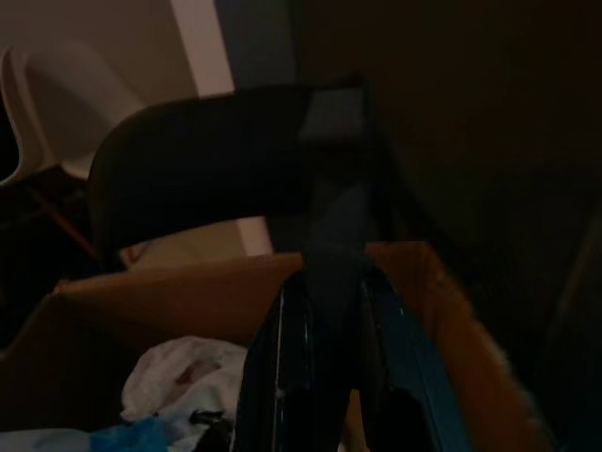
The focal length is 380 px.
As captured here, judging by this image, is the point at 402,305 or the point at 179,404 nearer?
the point at 402,305

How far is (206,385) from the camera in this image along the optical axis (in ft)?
1.313

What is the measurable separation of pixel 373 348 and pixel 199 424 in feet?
1.150

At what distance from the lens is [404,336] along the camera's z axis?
73 mm

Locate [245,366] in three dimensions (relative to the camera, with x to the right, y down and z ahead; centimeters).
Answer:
(-1.1, 2.8, 7.3)

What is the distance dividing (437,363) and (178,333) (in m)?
0.481

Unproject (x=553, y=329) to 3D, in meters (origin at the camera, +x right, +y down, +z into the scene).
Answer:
(0.310, 0.132, 0.467)

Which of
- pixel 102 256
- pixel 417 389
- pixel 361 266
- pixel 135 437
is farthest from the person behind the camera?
pixel 102 256

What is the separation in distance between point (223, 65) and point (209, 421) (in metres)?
0.500

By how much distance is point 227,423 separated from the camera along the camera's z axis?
357 millimetres

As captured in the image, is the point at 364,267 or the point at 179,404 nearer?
the point at 364,267

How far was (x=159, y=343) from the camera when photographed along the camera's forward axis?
505 mm

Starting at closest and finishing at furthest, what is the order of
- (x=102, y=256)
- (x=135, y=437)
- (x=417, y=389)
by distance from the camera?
(x=417, y=389) → (x=135, y=437) → (x=102, y=256)

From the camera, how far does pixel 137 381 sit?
0.411m

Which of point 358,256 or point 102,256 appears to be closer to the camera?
point 358,256

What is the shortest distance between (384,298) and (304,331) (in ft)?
0.061

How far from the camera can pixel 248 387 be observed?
70mm

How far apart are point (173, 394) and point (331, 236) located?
15.26 inches

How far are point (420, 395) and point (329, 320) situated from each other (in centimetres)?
2.5

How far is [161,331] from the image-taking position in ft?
1.623

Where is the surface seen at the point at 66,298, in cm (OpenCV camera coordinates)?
(-28.7, 9.4, 46.3)

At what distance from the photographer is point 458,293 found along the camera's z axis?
1.229ft

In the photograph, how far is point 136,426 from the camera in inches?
13.82
